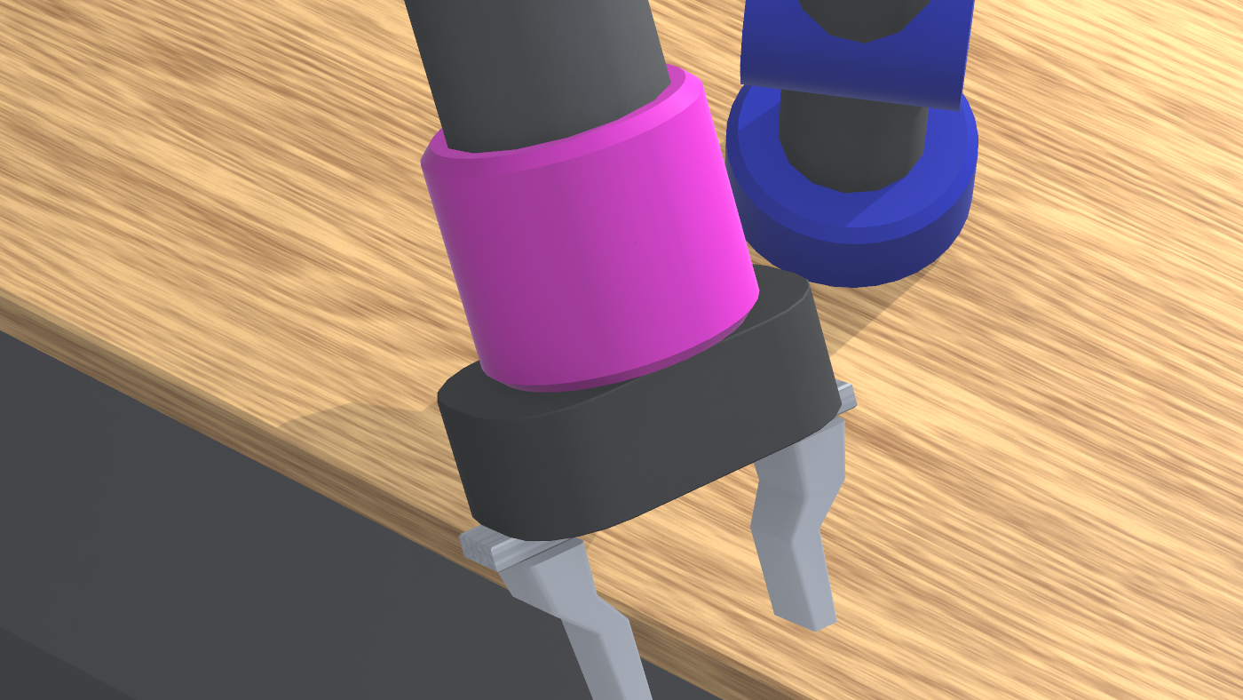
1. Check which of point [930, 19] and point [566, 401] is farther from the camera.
point [930, 19]
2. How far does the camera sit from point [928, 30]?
approximately 1167 millimetres
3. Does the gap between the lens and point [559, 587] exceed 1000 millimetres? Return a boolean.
false
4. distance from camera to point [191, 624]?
approximately 2247 millimetres
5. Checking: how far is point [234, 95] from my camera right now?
approximately 1316 millimetres
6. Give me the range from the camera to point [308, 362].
approximately 1257 millimetres
